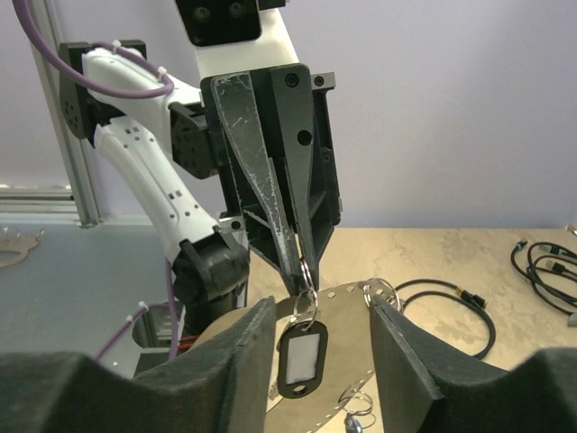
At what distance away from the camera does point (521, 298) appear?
0.631 m

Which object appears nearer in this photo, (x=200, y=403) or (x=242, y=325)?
(x=200, y=403)

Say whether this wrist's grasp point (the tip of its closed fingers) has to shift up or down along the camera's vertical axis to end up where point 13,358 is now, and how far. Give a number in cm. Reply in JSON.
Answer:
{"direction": "up", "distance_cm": 1.6}

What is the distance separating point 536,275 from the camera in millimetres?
656

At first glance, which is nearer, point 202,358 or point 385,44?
point 202,358

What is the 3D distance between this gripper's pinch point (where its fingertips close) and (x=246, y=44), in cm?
15.4

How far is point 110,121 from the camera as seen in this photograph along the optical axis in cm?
50.8

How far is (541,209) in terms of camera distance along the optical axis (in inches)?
33.02

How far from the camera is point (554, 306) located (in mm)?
613

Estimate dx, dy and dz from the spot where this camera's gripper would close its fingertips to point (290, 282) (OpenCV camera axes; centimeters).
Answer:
(-1.2, 0.2, 3.3)

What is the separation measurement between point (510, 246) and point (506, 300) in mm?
182

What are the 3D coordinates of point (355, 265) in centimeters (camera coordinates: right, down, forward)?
(12.2, 8.8, 69.6)

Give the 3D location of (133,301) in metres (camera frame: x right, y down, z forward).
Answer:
(-0.227, 0.126, 0.601)

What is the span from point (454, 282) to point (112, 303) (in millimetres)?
554

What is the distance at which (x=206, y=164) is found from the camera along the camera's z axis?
13.85 inches

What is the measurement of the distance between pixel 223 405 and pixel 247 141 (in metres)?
0.160

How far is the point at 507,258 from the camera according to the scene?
2.378 feet

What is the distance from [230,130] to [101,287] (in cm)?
51.2

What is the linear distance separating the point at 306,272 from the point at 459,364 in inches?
4.43

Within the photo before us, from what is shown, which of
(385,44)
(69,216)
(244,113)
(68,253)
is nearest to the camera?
(244,113)

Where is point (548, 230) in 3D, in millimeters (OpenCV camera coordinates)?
(589, 31, 827)

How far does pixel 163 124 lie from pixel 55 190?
0.630m

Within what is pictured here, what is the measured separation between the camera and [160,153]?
519 mm

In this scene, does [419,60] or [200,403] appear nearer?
[200,403]

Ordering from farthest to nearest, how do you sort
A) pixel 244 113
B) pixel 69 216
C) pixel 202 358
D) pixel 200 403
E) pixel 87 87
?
pixel 69 216
pixel 87 87
pixel 244 113
pixel 202 358
pixel 200 403

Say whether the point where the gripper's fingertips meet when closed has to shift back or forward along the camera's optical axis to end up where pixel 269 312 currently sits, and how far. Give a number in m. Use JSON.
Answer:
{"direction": "back", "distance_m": 0.028}

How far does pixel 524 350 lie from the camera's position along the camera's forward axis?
1.759 ft
